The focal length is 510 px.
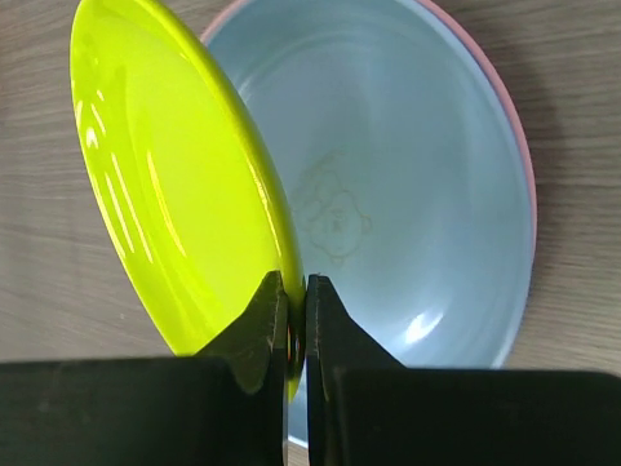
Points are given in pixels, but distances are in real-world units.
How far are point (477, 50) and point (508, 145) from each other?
1.34 inches

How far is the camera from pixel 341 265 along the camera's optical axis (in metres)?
0.232

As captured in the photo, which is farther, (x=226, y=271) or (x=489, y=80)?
(x=226, y=271)

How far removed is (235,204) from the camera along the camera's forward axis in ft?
0.591

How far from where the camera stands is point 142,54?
17.7cm

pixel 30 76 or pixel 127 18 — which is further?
pixel 30 76

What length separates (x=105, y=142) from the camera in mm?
214

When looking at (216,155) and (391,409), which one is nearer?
(391,409)

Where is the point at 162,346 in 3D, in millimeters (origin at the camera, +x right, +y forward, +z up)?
(-104, 354, -79)

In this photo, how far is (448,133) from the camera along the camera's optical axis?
7.39 inches

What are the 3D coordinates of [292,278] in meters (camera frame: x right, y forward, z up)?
(-0.005, 0.128, -0.011)

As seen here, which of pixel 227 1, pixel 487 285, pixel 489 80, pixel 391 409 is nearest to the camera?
pixel 391 409

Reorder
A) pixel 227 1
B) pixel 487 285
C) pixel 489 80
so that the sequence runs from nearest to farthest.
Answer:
pixel 489 80
pixel 487 285
pixel 227 1

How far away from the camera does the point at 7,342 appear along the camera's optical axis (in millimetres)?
519

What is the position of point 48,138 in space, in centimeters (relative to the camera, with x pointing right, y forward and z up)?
(-20.8, 39.7, 7.5)

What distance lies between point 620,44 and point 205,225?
0.522 feet

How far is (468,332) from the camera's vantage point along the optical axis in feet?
0.640

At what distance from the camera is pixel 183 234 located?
0.212m

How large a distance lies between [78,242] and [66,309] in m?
0.070

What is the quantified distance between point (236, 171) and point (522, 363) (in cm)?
13.6

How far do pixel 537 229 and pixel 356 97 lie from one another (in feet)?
0.293

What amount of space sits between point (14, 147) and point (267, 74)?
31.0cm

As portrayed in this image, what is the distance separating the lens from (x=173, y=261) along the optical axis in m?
0.221
